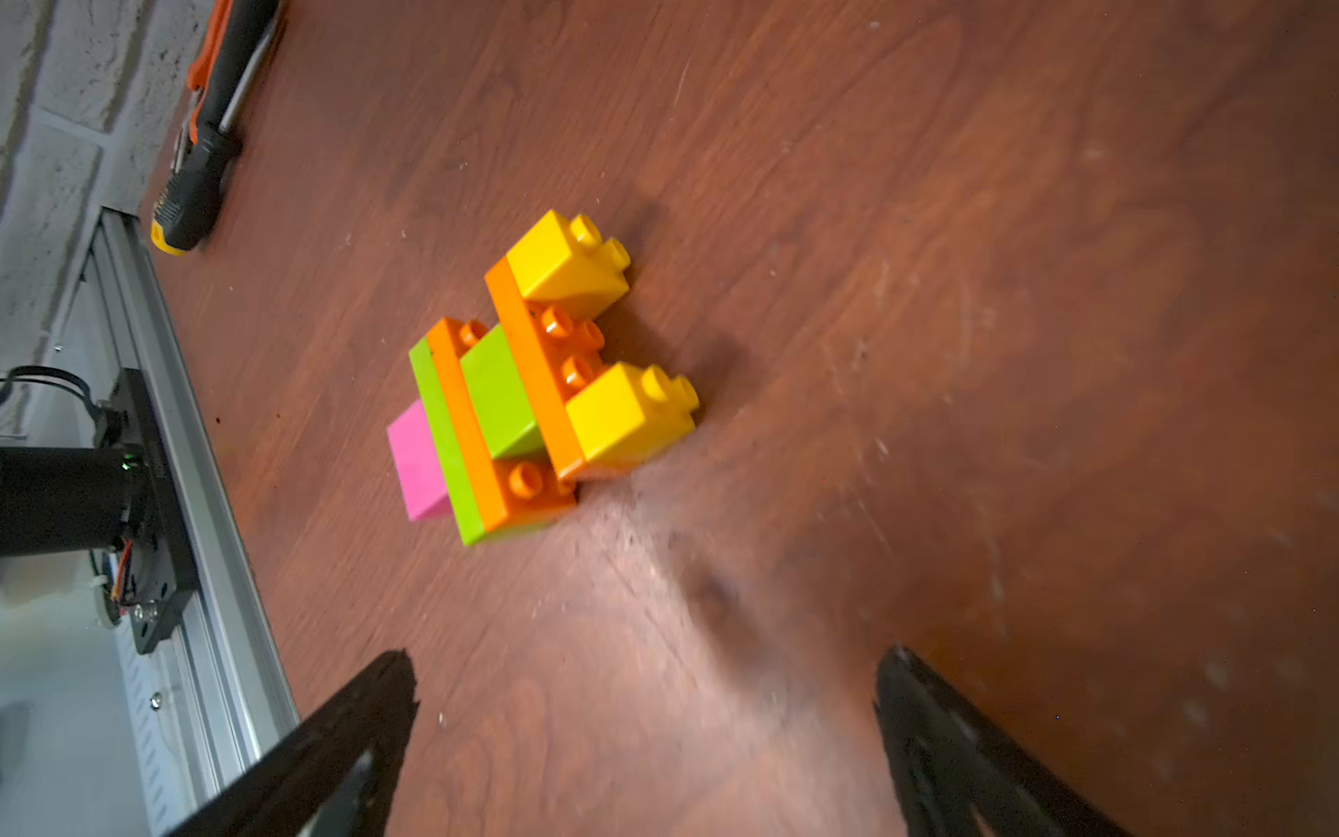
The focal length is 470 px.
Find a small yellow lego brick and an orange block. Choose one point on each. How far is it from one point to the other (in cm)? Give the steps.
Small yellow lego brick: pixel (565, 263), depth: about 13.1 cm
Orange block: pixel (555, 344), depth: about 13.4 cm
Gap in the image plane: about 2.1 cm
Depth gap = 13.4 - 13.1 = 0.3 cm
Straight-line distance = sqrt(gap in the image plane^2 + depth gap^2) = sqrt(2.1^2 + 0.3^2) = 2.1 cm
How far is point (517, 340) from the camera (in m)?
0.136
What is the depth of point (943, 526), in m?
0.103
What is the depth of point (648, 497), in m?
0.138
